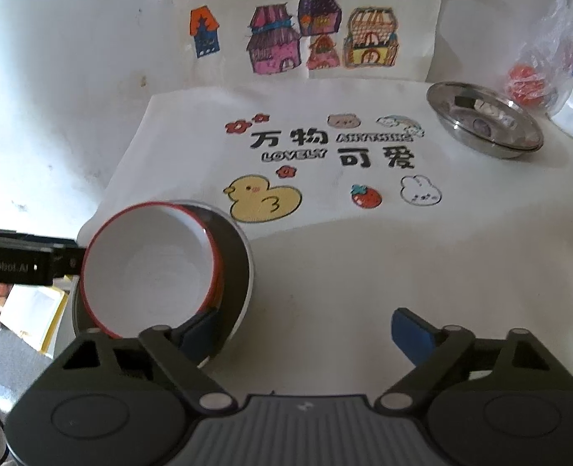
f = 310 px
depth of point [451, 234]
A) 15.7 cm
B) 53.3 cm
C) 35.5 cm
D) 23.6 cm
D) 23.6 cm
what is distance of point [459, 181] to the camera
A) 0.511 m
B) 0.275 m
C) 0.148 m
B) 0.275 m
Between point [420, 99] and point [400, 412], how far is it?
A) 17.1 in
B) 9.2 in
A) 17.1 in
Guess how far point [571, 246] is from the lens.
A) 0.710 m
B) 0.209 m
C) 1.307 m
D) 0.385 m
B) 0.209 m
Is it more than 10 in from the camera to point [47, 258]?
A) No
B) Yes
A) No
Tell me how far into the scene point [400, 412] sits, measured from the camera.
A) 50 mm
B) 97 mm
A) 50 mm
